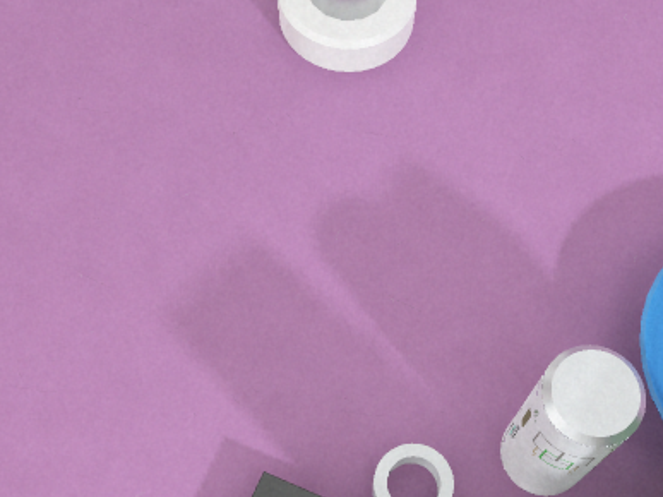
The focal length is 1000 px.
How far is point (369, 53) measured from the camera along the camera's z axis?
0.704 meters

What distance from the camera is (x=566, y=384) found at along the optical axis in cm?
48.8

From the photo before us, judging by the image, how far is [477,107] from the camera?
0.713m

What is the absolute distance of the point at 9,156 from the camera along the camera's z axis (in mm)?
692

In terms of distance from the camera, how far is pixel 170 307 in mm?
648

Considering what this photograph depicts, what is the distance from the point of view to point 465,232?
672 mm

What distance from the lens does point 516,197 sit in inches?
26.89

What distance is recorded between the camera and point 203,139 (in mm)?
700
